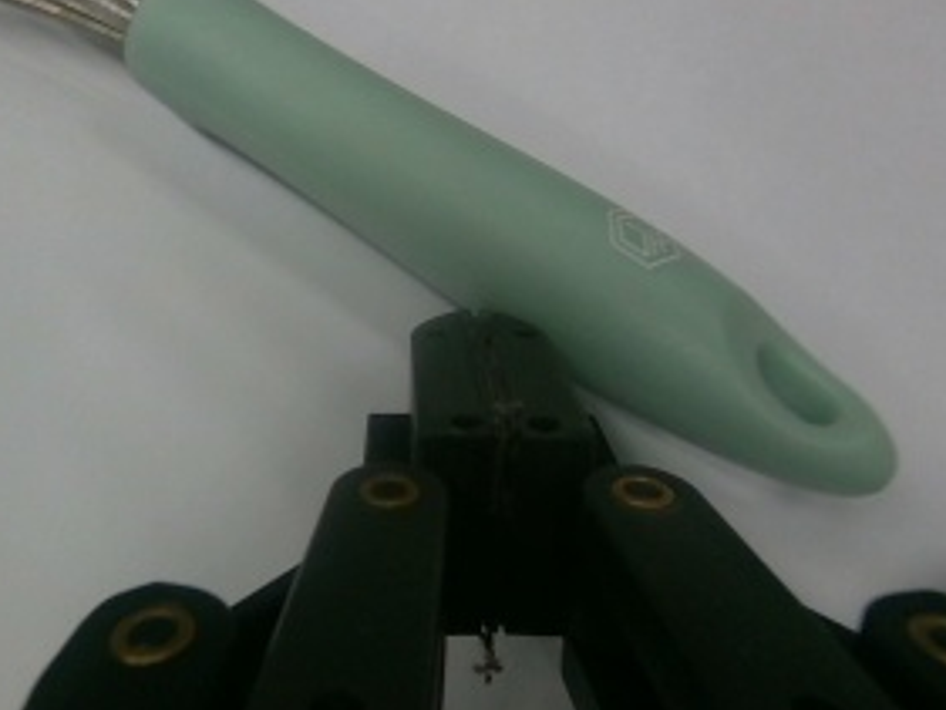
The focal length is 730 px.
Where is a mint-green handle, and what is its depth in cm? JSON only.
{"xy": [479, 227], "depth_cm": 8.9}
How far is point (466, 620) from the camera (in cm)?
8.0
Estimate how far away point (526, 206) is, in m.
0.088
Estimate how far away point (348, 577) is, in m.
0.061
